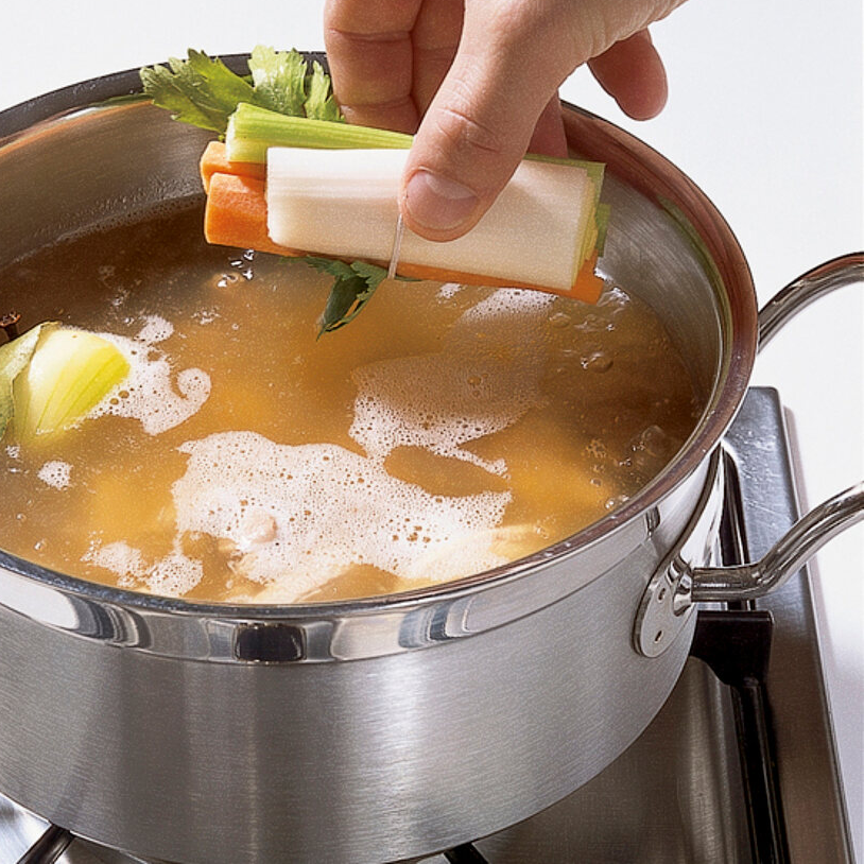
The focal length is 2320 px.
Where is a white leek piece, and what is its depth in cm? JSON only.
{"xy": [370, 214], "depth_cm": 61.8}
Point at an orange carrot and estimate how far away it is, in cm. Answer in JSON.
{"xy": [253, 230], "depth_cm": 63.7}
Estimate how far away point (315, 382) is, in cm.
64.2
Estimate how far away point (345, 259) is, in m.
0.631
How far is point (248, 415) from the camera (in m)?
0.630
